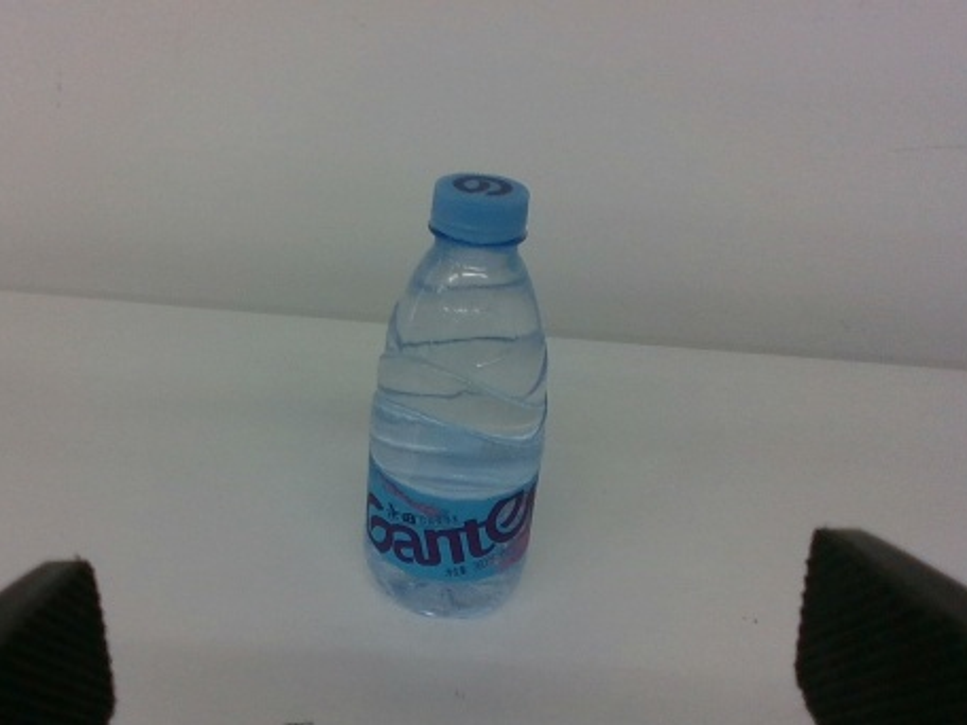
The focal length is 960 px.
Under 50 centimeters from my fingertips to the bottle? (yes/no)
yes
